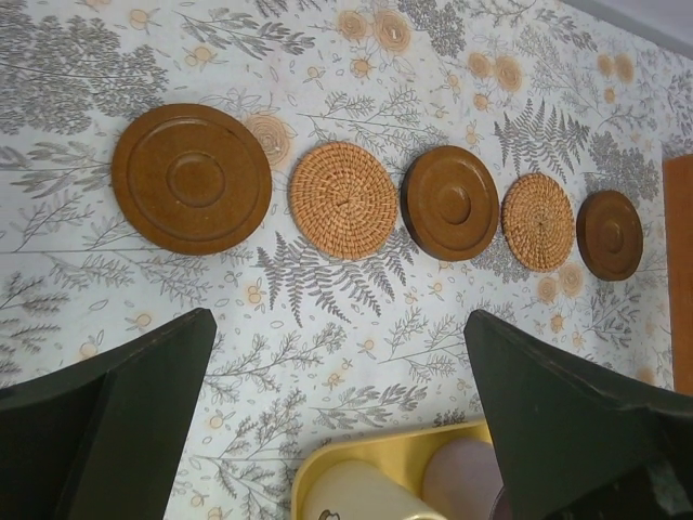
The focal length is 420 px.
Operator: Test item: indicate whether the dark brown coaster at (191, 173) is located left or right of the gripper.
Robot: left
Operator: how much distance between gripper fingers and the woven coaster at (342, 194)
Report lengths in cm. No need to be exact. Digits only.
Robot: 22
Operator: From the tips of the fingers, how far forward along the approach axis is the dark brown coaster at (191, 173)? Report lengths in cm. No need to be exact. Digits only.
Robot: 16
